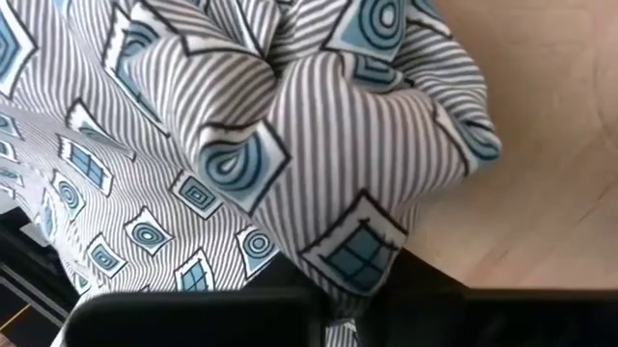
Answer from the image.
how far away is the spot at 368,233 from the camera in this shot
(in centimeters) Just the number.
6.7

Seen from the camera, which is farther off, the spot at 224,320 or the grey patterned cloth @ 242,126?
grey patterned cloth @ 242,126

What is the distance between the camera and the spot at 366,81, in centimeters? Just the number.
6.9

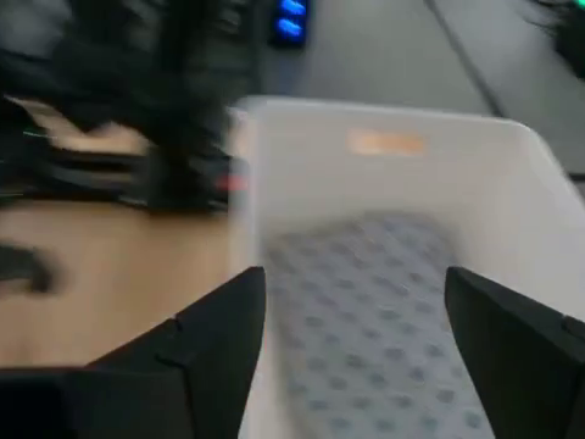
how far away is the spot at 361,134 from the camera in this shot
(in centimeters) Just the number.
38.6

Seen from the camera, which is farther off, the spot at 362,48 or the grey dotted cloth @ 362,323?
spot at 362,48

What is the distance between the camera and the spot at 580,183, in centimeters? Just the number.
197.2

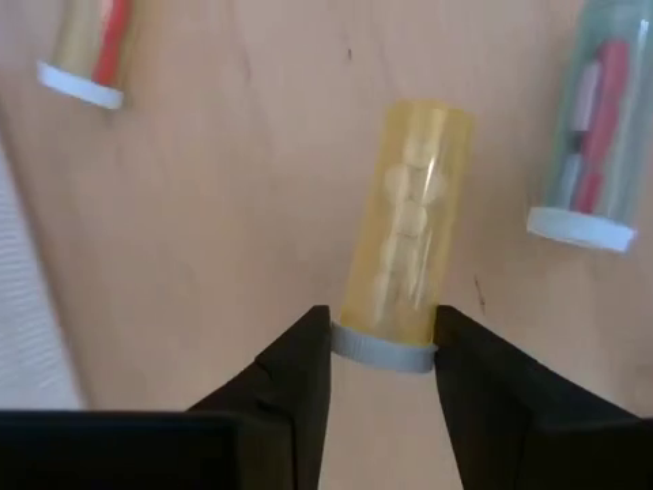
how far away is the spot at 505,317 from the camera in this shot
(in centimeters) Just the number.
14.7

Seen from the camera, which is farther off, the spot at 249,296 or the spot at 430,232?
spot at 249,296

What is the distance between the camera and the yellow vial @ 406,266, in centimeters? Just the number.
9.6

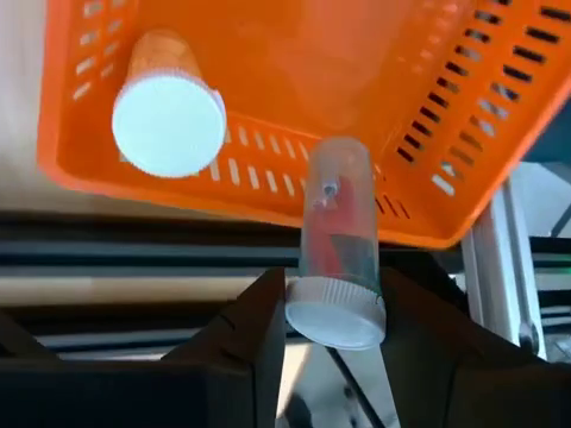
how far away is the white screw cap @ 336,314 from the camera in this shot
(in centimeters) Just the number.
8.9

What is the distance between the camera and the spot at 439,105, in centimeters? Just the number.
17.4

